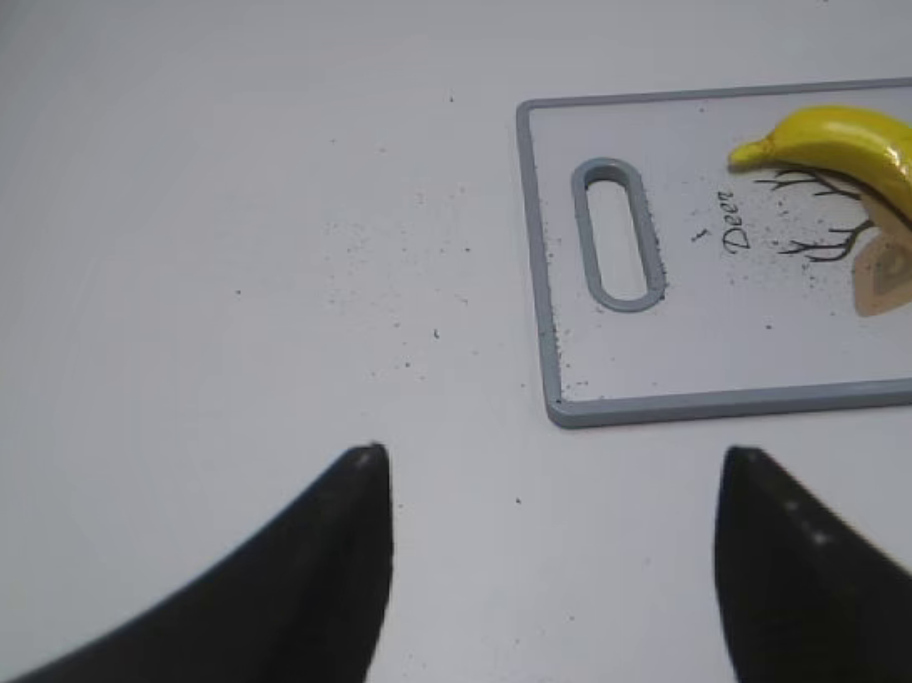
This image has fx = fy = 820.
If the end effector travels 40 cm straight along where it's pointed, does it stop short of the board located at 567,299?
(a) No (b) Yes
(a) No
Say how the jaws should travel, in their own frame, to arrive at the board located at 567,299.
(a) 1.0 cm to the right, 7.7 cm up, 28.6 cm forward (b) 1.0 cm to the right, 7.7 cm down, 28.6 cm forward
(b) 1.0 cm to the right, 7.7 cm down, 28.6 cm forward
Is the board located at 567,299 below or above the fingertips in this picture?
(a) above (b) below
(a) above
